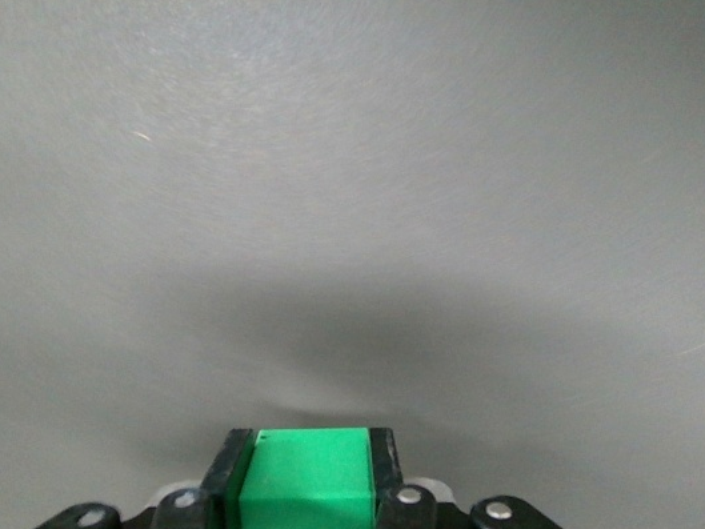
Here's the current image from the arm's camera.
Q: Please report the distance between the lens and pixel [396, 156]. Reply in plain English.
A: Roughly 19.0 centimetres.
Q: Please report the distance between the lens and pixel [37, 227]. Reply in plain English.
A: Roughly 18.5 centimetres.
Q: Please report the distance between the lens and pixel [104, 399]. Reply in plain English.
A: Roughly 19.4 centimetres.
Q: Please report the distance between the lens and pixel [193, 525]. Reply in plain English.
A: Roughly 10.2 centimetres.
